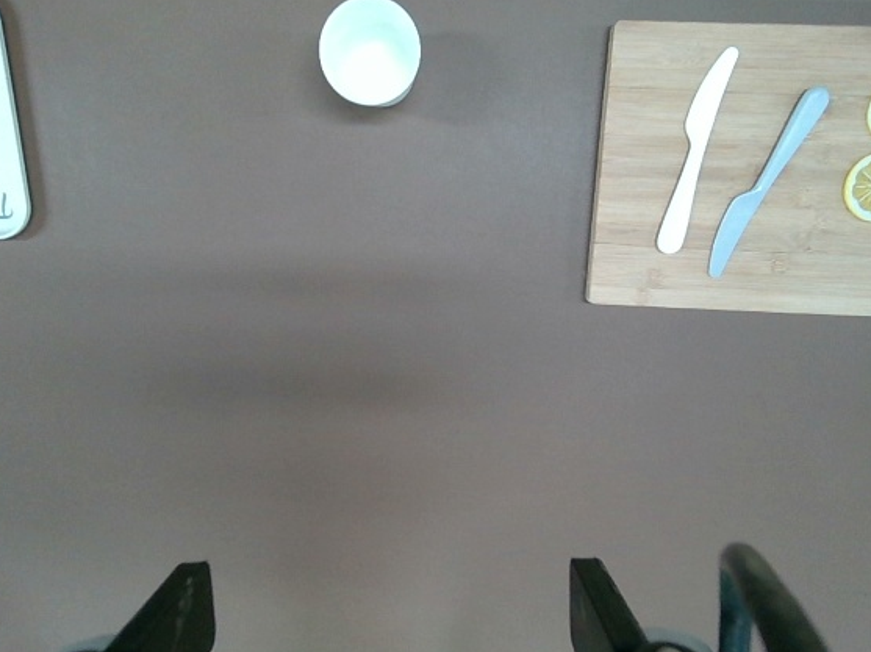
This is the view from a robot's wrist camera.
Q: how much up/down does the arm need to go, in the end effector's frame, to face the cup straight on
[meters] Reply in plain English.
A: 0.262 m up in the wrist view.
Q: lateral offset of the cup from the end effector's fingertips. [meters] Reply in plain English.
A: Roughly 0.033 m to the left for the cup.
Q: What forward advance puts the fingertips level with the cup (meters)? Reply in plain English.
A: 0.335 m.
